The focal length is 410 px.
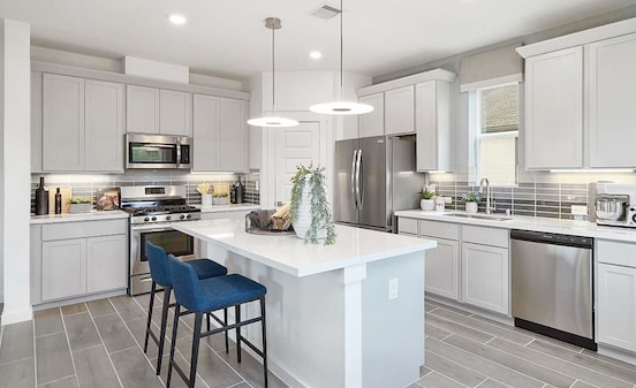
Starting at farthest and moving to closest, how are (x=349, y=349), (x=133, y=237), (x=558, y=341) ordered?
(x=133, y=237), (x=558, y=341), (x=349, y=349)

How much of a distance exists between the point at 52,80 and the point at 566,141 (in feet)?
16.5

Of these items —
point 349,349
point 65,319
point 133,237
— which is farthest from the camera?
point 133,237

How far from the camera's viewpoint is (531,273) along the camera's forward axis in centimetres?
328

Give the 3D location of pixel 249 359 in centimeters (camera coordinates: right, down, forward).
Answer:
(-49, 119, 291)

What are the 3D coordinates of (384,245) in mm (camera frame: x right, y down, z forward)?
(392, 307, 2382)

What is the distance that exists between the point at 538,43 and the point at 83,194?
16.5ft

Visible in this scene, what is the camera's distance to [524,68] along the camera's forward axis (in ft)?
12.7

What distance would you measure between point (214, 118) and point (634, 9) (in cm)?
454

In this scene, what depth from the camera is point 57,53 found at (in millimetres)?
4631

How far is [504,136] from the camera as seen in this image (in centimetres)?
421

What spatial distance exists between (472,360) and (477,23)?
2899mm

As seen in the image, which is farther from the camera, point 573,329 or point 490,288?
point 490,288

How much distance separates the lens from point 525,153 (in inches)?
146

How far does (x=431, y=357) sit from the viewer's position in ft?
9.50

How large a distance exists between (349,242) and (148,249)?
1459 millimetres

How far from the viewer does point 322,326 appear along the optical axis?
7.48ft

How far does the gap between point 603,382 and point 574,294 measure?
2.27ft

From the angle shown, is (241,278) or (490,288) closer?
(241,278)

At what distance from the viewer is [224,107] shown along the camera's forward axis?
18.3 feet

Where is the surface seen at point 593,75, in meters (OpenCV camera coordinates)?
(2.21, -0.95, 3.19)

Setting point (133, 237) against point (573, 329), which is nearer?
point (573, 329)

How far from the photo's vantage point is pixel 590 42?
3.21 metres
